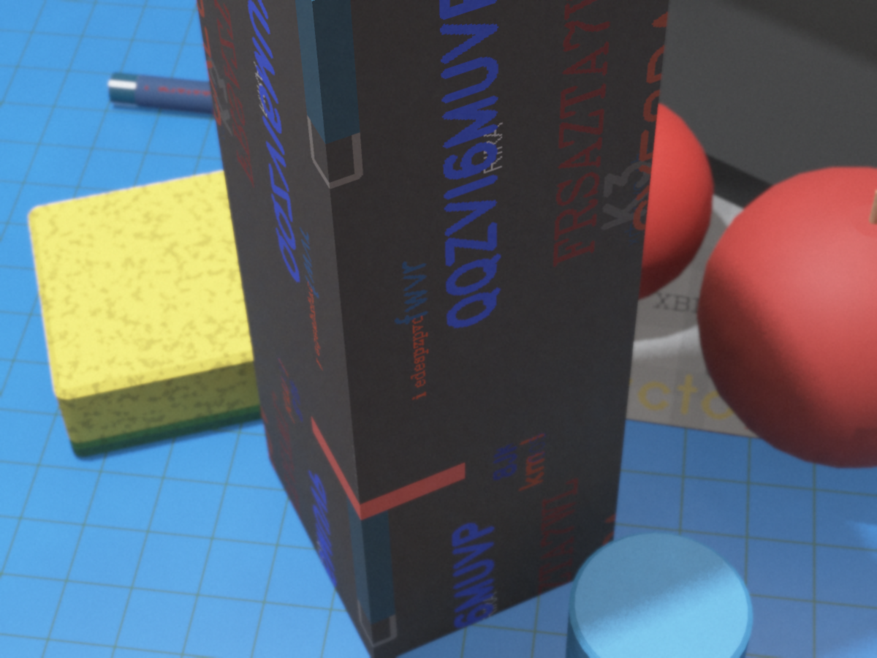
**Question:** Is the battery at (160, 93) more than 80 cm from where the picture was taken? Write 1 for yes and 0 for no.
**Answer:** 0

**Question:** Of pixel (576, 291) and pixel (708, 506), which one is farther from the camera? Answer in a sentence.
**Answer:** From the camera's viewpoint, the farther of pixel (708, 506) and pixel (576, 291) is pixel (708, 506).

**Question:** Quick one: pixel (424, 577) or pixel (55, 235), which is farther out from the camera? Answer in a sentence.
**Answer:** Ranking pixel (55, 235) and pixel (424, 577) by depth, the farther comes out as pixel (55, 235).

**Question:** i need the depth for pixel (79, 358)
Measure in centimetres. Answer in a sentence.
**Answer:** The camera is separated from pixel (79, 358) by 47.1 cm.

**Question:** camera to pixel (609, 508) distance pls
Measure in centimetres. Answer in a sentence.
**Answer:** The scene depth at pixel (609, 508) is 43.8 cm.

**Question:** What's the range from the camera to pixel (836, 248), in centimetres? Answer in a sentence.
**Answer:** By my estimate, pixel (836, 248) is 43.3 cm from the camera.

